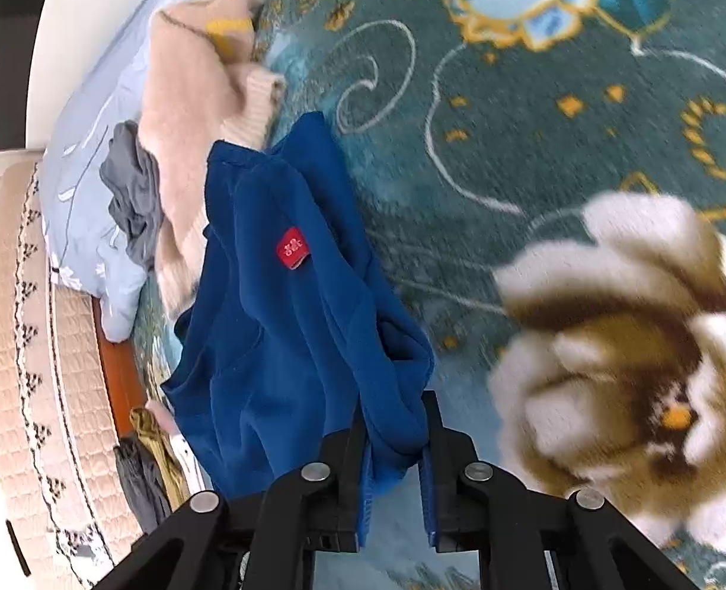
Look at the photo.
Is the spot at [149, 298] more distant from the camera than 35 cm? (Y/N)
Y
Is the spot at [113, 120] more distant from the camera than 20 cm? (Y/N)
Y
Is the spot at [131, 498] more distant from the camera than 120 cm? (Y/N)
N
